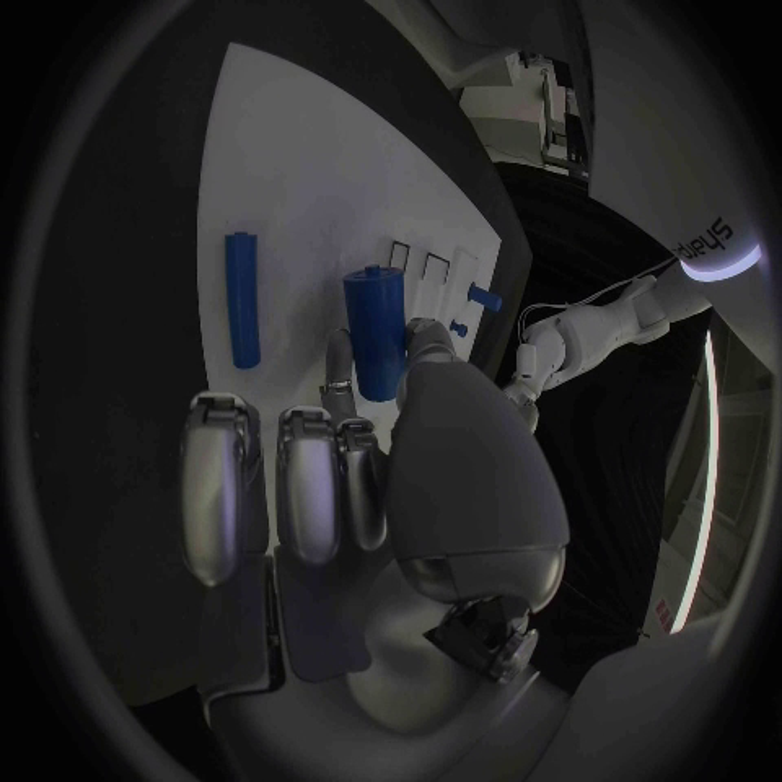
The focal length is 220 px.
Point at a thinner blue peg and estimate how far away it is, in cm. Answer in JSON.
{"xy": [241, 298], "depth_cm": 8.1}
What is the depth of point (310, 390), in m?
0.145
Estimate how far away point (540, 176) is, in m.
0.789
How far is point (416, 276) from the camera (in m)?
0.169
